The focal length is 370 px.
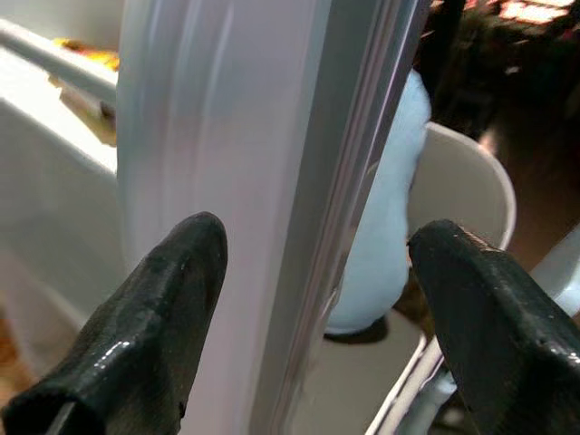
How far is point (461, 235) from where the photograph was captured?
3.32 inches

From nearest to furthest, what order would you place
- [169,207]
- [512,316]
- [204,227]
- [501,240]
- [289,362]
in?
[512,316] → [204,227] → [169,207] → [289,362] → [501,240]

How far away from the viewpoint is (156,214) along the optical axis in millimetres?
134

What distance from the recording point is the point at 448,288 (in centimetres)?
8.1

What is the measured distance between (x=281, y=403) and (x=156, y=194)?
19.7 cm

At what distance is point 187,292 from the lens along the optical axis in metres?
0.07

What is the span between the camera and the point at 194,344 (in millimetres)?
75

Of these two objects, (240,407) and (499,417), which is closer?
(499,417)

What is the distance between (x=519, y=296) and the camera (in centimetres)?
6.3

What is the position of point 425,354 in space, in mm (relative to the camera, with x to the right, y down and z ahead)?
(209, 219, 556)

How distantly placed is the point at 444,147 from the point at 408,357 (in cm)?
32.9

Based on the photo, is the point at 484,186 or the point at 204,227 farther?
the point at 484,186

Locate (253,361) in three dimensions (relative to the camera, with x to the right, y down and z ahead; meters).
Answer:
(-0.023, 0.095, 0.233)

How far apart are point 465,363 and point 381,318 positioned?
23.37 inches

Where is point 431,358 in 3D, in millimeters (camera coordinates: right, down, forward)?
(208, 212, 527)

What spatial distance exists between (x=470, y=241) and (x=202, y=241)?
0.199 feet

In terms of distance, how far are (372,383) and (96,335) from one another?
21.57 inches

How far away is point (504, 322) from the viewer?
62 millimetres

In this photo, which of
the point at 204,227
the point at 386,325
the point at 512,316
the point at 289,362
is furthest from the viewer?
the point at 386,325

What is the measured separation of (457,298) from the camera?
0.252ft

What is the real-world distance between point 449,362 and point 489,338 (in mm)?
19

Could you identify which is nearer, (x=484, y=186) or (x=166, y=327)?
(x=166, y=327)

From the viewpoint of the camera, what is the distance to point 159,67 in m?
0.11
